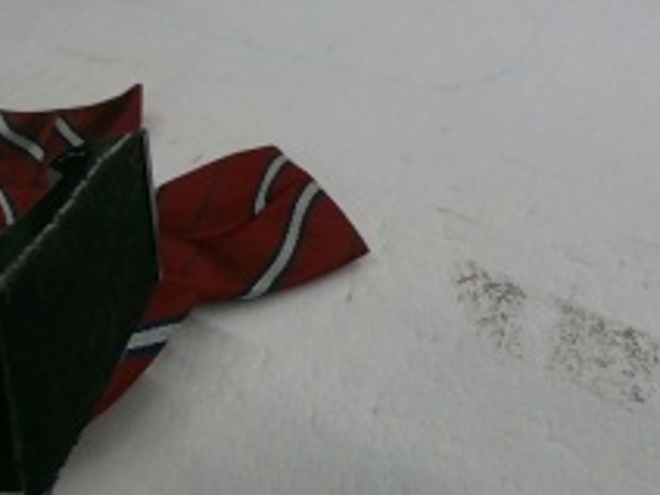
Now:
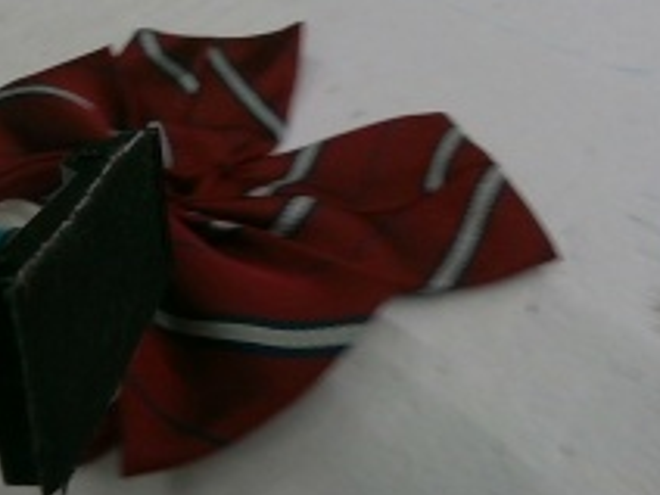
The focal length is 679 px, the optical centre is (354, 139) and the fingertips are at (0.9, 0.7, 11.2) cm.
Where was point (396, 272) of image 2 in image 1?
[220, 283]
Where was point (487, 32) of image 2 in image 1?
[317, 72]
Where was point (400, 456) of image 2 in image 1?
[224, 438]
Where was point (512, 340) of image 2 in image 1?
[329, 327]
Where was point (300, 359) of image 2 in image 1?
[132, 359]
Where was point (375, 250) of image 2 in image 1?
[200, 266]
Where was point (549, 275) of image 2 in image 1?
[363, 268]
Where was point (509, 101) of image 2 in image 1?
[334, 127]
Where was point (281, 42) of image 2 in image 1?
[123, 104]
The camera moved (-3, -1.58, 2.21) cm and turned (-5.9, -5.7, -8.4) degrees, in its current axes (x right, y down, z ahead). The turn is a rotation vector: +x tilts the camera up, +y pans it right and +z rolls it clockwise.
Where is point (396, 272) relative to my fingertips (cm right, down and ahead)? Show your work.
Same point in image 1: (220, 283)
Lens distortion: small
Without the rotation = (220, 283) rotated by (5.9, 5.7, 8.4) degrees = (276, 194)
Parallax in x = 276 - 396 = -120 px
Pixels from centre = 276 - 354 = -78 px
Depth = (focal length * move right - pixels from centre * move ahead) / parallax = (679 * (-3) - (-78) * 2.21) / (-120) = (-2037 - (-172.38)) / (-120) = -1864.62 / (-120) = 15.5 cm
Right of the camera = (x - centre x) * depth / focal length = (396 - 354) * 15.5 / 679 = 1.0 cm
Down from the camera = (y - centre y) * depth / focal length = (272 - 139) * 15.5 / 679 = 3.0 cm
From the fingertips = (right, down, depth) - fingertips = (1.0, 3.0, 15.5) - (0.9, 0.7, 11.2) = (0.1, 2.3, 4.3) cm
Between the fingers? no
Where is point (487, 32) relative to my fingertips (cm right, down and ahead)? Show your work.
Same point in image 1: (317, 72)
Lens distortion: small
Without the rotation = (317, 72) rotated by (5.9, 5.7, 8.4) degrees = (400, 1)
Parallax in x = 400 - 487 = -87 px
Pixels from centre = 400 - 354 = 46 px
Depth = (focal length * move right - pixels from centre * move ahead) / parallax = (679 * (-3) - 46 * 2.21) / (-87) = (-2037 - 101.66) / (-87) = -2138.66 / (-87) = 24.6 cm
Right of the camera = (x - centre x) * depth / focal length = (487 - 354) * 24.6 / 679 = 4.8 cm
Down from the camera = (y - centre y) * depth / focal length = (32 - 139) * 24.6 / 679 = -3.9 cm
From the fingertips = (right, down, depth) - fingertips = (4.8, -3.9, 24.6) - (0.9, 0.7, 11.2) = (3.9, -4.6, 13.4) cm
Between the fingers? no
